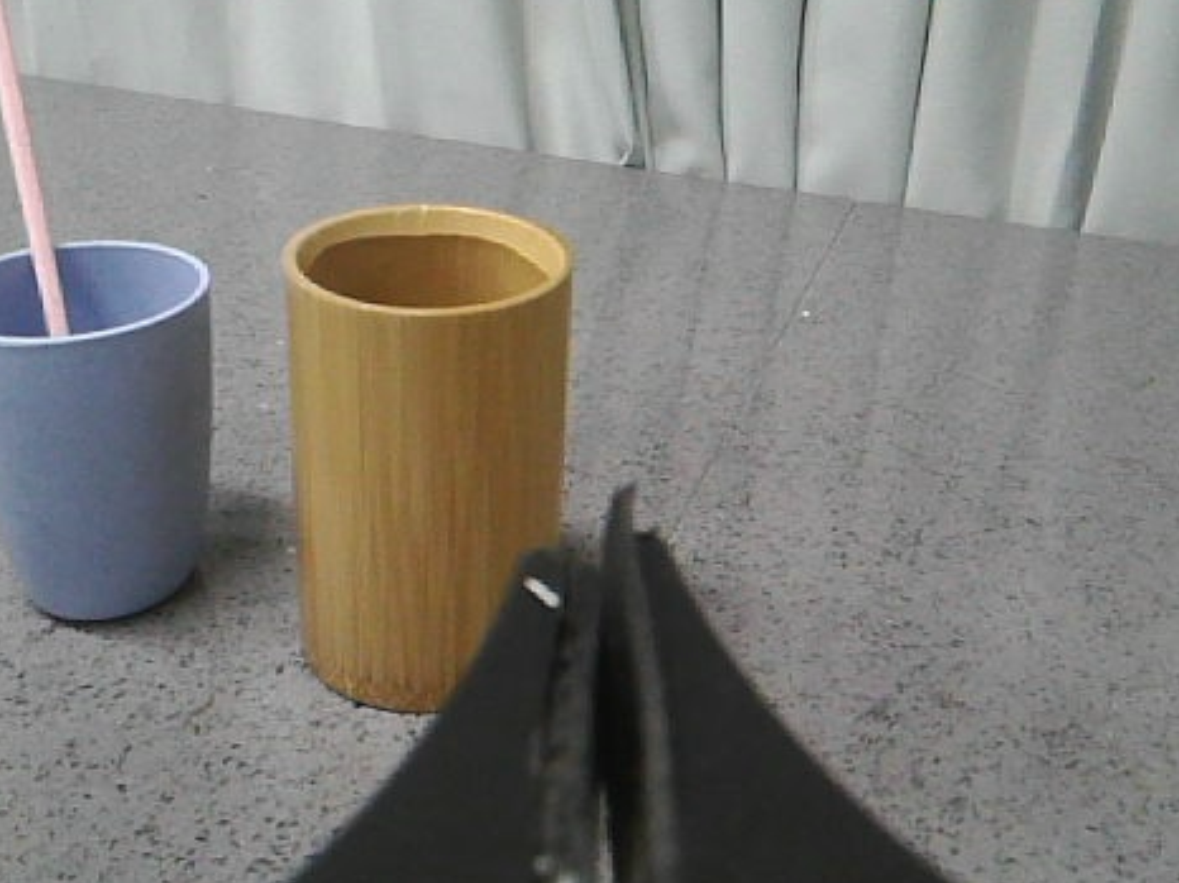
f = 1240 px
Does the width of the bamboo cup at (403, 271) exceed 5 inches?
no
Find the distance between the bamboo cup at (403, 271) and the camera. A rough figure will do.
about 15 inches
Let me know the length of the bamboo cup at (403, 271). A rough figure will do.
about 6 inches
